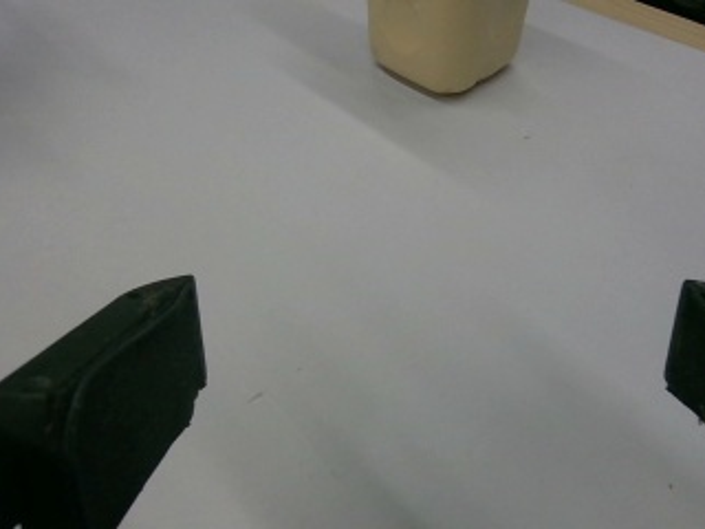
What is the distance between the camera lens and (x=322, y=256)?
23.0 centimetres

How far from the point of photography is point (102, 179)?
274 millimetres

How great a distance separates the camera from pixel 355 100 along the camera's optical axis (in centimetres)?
30.8

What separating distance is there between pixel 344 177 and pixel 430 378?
0.408 ft

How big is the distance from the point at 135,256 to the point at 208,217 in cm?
3.9

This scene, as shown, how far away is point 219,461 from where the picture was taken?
175mm

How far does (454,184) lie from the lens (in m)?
0.255

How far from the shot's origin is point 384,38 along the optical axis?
302 mm

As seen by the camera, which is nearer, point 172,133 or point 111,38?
point 172,133

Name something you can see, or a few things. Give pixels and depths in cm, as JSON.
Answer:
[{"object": "cup", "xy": [446, 36], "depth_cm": 26.5}]

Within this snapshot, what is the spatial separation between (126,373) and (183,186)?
0.710 feet

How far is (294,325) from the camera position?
0.208 metres

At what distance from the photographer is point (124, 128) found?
0.302 meters

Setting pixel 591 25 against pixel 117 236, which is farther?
pixel 591 25

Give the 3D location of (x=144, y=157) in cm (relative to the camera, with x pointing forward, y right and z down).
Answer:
(28.4, -11.8, -6.1)

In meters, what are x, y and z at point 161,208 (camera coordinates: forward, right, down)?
(0.258, -0.098, -0.029)

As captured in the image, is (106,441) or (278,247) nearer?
(106,441)

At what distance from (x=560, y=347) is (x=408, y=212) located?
0.099m
